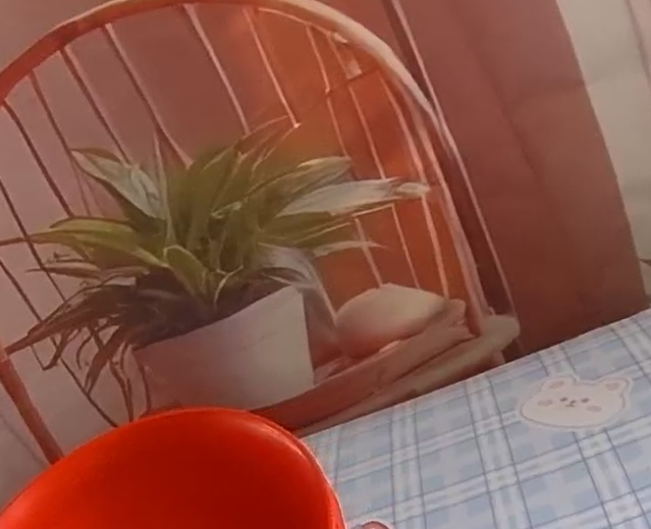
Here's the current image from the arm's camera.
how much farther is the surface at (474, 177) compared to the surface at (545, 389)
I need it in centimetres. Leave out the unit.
12.4

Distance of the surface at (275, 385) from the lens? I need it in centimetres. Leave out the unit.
59.3

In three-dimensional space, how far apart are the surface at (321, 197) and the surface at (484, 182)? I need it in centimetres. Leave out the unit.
12.3

